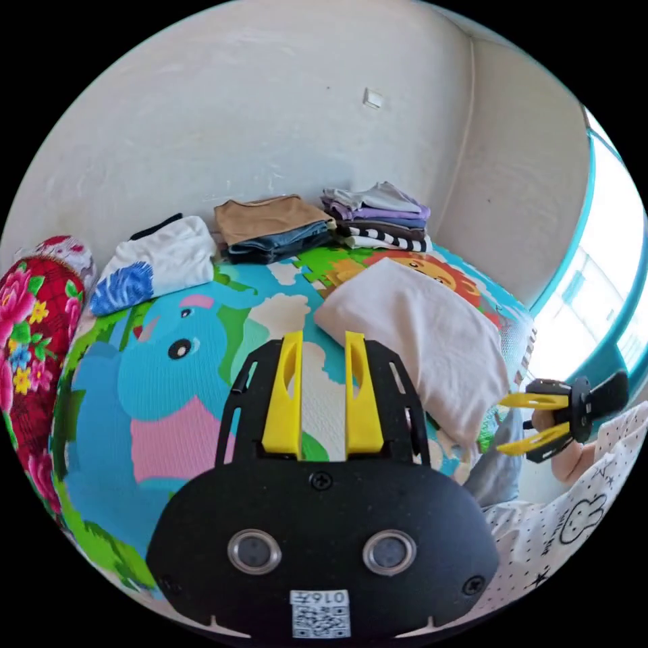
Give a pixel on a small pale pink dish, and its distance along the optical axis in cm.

No small pale pink dish visible

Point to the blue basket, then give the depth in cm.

Not found

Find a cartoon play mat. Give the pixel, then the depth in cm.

(169, 378), 24.4 cm

